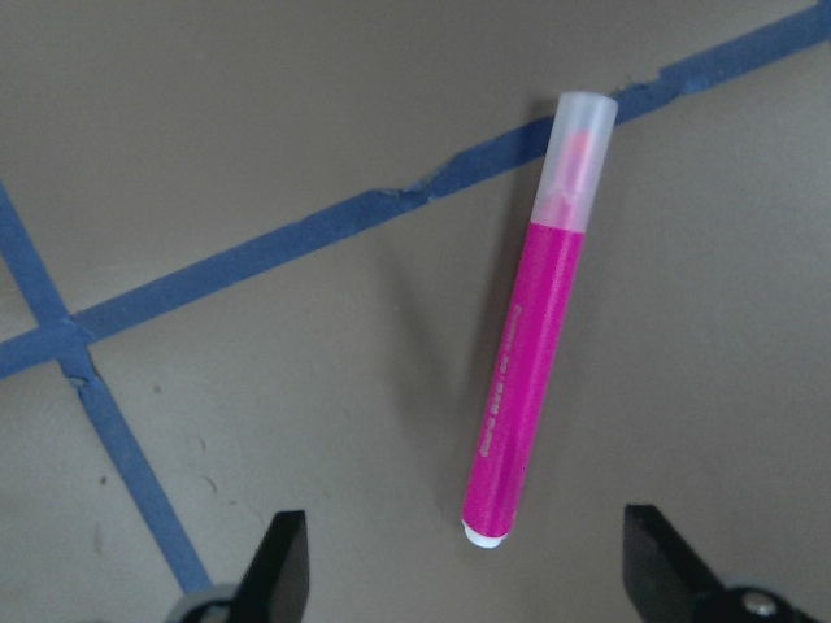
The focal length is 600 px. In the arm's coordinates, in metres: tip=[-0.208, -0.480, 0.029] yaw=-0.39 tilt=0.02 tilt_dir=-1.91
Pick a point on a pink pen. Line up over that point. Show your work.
Pink pen: at (581, 133)
Going straight down, the gripper lands at: (455, 476)
Gap right in the picture ≈ 0.034 m
Gap up in the picture ≈ 0.104 m
Picture right, in the arm's axes = (cos(yaw), sin(yaw)) = (cos(-0.39), sin(-0.39)) = (0.925, -0.380)
Picture up, in the arm's axes = (-sin(yaw), cos(yaw)) = (0.380, 0.925)
Move = gap right × picture right + gap up × picture up = 0.034 × (0.925, -0.380) + 0.104 × (0.380, 0.925) = (0.071, 0.083) m
New position = tip + move = (-0.208, -0.480) + (0.071, 0.083) = (-0.137, -0.397) m
Length of the move = √(0.071² + 0.083²) = 0.109 m
Lined up before the move (within 0.02 m)? 0.109 ≥ 0.02, so no
